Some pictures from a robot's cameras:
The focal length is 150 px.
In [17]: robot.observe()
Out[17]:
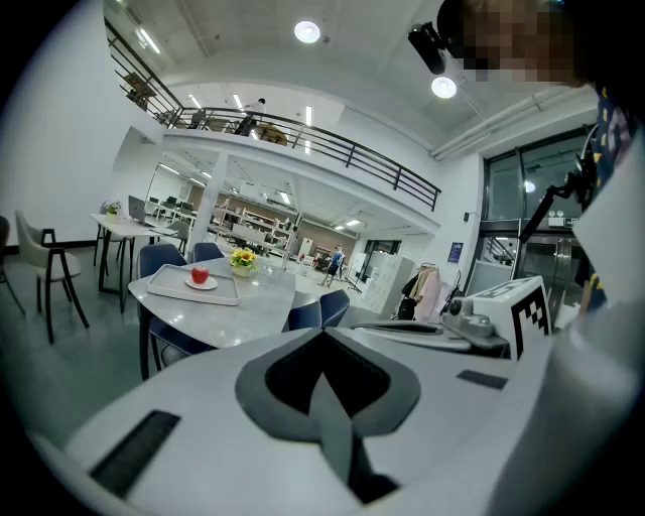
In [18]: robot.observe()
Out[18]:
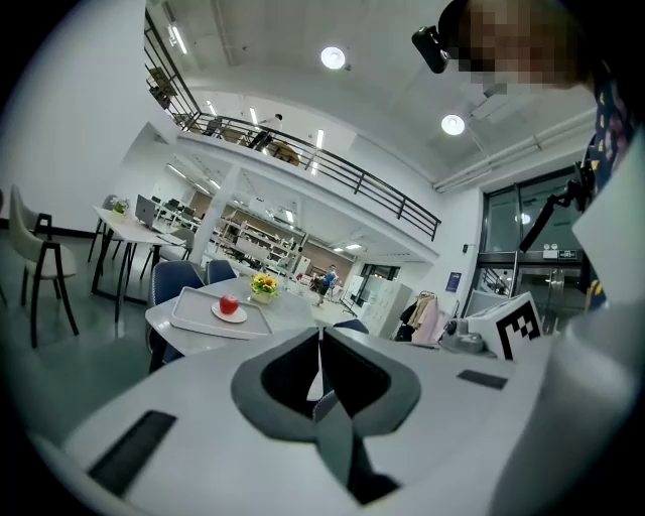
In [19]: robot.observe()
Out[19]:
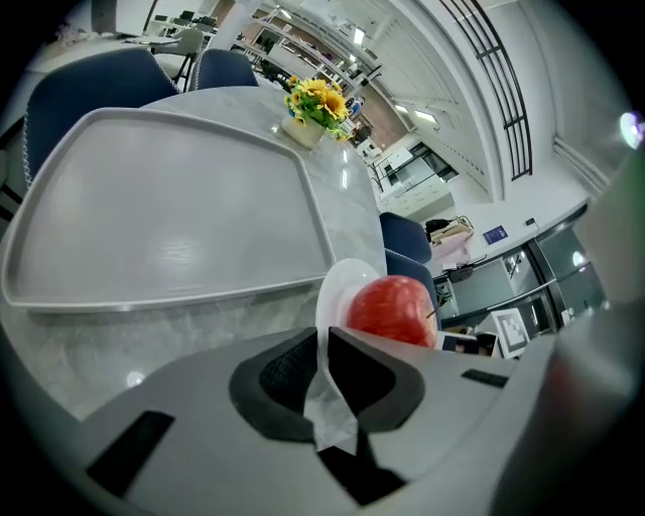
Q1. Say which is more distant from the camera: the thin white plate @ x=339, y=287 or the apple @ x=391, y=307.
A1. Of the thin white plate @ x=339, y=287 and the apple @ x=391, y=307, the one farther from the camera is the thin white plate.

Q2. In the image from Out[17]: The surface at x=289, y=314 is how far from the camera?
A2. Measured from the camera, the surface at x=289, y=314 is 0.86 metres away.

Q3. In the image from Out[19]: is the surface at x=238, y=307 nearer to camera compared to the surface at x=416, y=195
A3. Yes.

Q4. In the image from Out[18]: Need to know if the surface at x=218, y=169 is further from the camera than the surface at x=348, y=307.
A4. No.

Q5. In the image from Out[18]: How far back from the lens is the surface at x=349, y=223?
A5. Looking through the camera, the surface at x=349, y=223 is about 4.23 metres away.

